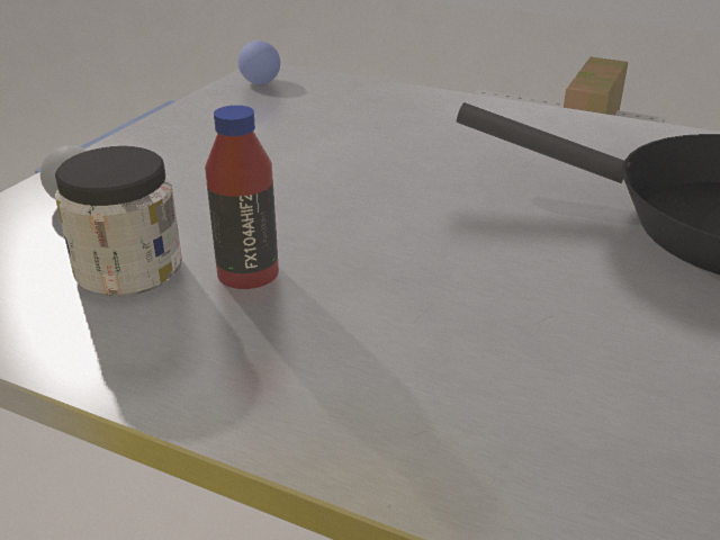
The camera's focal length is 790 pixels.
Does the gap between the lens and the jar at pixel column 118, row 219 exceed 0.4 m? (Y/N) Y
Estimate how far from the lens the bottle at pixel column 241, row 201 is. Answer in m. Tell me briefly. That's 0.597 m.
How much farther than the spot at pixel column 683, row 273 is the ball at pixel column 259, row 62 from the camera (m)? Tell me briefly. The ball at pixel column 259, row 62 sits 0.365 m further back.
what is distance of the spot at pixel column 115, row 258 to the camera
Answer in m. Tell me briefly. The spot at pixel column 115, row 258 sits about 0.605 m away.
So how far away from us is the spot at pixel column 294, row 86 in this picture (m)? Tell me briefly. Maybe 1.058 m.
Depth-wise, which is further back, the spot at pixel column 506, row 291 or the spot at pixel column 584, row 107? Tell me briefly. The spot at pixel column 584, row 107, by depth.
How far is the spot at pixel column 248, row 214 from me, looking through this camera (m)? Tell me briefly. 0.603 m from the camera.
